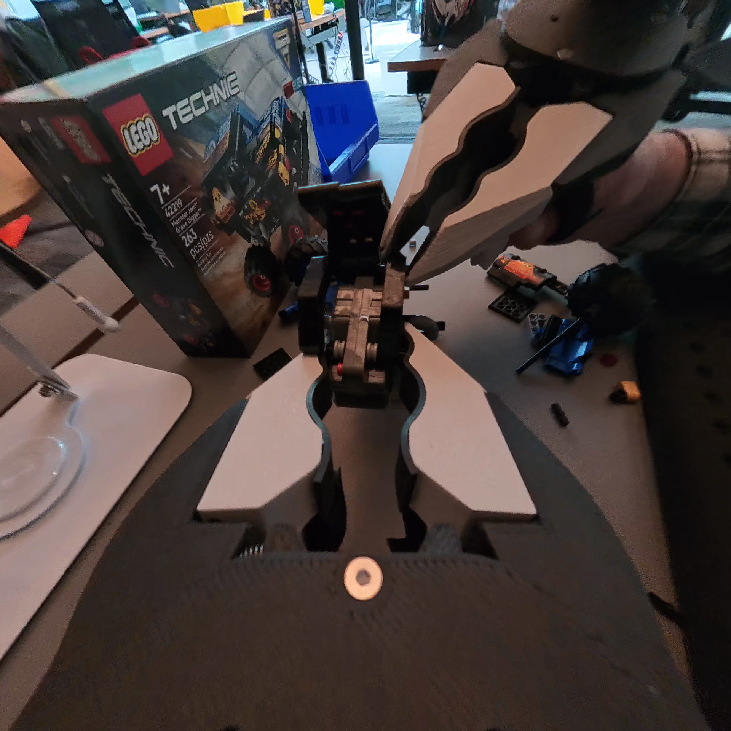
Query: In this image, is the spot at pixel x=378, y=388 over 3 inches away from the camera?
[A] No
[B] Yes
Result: [B]
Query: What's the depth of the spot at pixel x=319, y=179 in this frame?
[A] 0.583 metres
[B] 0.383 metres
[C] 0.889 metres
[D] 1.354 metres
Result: [B]
